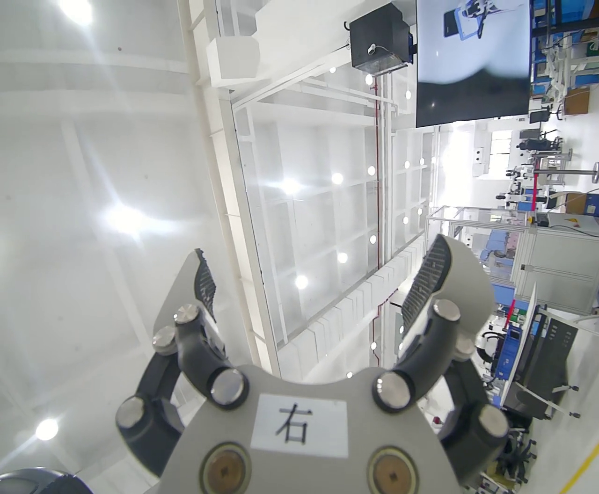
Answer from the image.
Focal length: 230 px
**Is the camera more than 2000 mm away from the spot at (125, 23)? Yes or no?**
Yes

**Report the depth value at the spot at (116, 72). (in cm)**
Around 325.2 cm

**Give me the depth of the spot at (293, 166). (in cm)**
Around 458.7 cm

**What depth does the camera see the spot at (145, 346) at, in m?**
Around 3.364 m

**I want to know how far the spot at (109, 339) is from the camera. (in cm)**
Around 306.4 cm

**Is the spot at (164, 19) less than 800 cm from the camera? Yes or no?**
Yes

